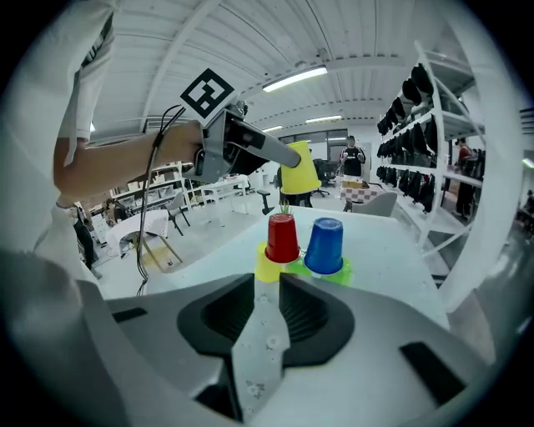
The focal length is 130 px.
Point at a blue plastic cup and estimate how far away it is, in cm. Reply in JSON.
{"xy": [325, 247], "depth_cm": 17.4}
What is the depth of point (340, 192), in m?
1.706
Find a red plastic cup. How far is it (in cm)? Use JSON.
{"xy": [283, 238], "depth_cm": 21.2}
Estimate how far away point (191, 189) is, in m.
3.638
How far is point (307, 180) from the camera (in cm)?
18.5
